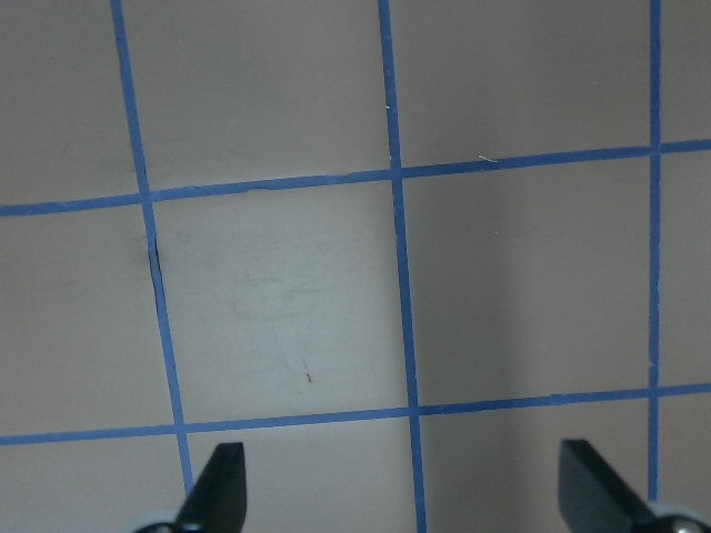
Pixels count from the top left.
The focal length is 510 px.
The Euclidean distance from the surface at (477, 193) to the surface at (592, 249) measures 124 mm.
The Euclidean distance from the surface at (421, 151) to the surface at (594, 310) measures 230 mm.
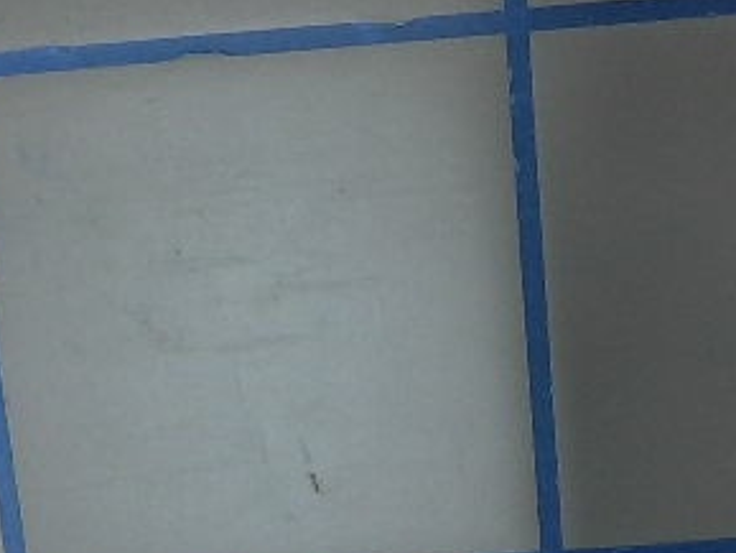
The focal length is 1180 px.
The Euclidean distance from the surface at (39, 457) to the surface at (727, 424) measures 304 mm.
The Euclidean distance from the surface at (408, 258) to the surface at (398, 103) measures 67 mm.
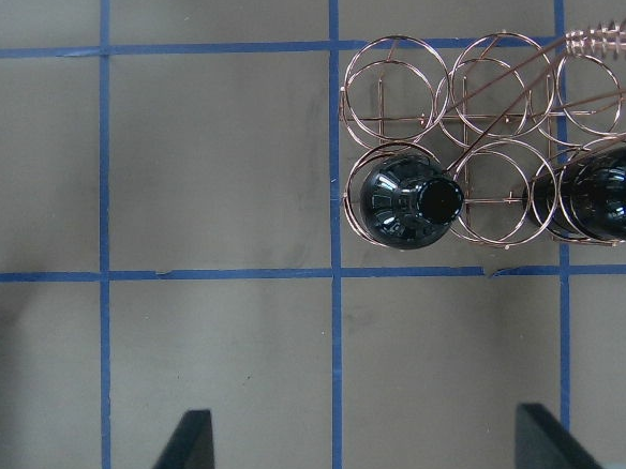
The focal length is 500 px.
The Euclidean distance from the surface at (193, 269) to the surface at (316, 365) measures 165 mm.
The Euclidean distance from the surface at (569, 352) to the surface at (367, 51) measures 380 mm.
